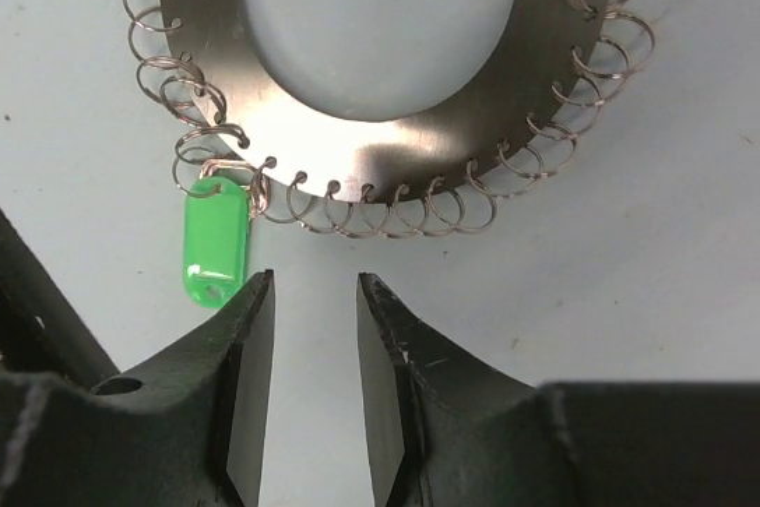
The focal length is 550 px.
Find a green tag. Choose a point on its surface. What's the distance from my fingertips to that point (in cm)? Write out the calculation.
Where the fingertips would meet: pixel (314, 282), depth ≈ 14.9 cm
Green tag: pixel (218, 218), depth ≈ 19.1 cm
Forward = object depth - fingertip depth = 19.1 - 14.9 = 4.2 cm
Right of the fingertips ≈ -3.4 cm
Down from the fingertips ≈ -1.8 cm
Distance = √(forward² + right² + down²) = √(4.2² + (-3.4)² + (-1.8)²) = 5.7 cm
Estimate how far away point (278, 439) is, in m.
0.220
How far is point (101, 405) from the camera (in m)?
0.041
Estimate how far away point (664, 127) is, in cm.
16.9
